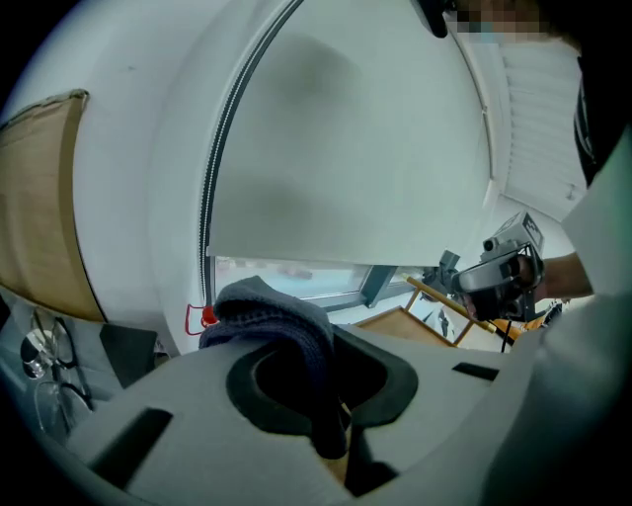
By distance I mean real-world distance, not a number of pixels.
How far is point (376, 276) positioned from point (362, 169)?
69.5cm

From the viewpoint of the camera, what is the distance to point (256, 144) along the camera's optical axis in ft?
0.877

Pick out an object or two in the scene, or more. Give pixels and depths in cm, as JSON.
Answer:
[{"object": "cloth", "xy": [280, 317], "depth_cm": 7.6}]

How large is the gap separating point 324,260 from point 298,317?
41.1cm

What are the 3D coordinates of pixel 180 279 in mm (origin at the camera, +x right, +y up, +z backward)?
(-232, -49, -201)

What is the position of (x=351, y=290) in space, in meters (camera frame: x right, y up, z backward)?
(0.237, -0.266, -0.975)

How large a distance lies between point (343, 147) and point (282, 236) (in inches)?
11.51

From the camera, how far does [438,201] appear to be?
28.67 inches

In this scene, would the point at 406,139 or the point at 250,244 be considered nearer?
the point at 250,244

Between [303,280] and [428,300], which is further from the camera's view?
[428,300]

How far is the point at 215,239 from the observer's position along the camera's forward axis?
1.020ft

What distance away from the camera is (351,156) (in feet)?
1.230

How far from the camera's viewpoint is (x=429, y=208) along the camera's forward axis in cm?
69.2

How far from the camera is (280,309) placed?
0.254 feet

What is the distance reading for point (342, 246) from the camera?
1.638 ft

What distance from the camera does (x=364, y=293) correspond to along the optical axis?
3.201 feet

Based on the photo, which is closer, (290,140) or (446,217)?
(290,140)

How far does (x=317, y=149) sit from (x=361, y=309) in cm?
90.5
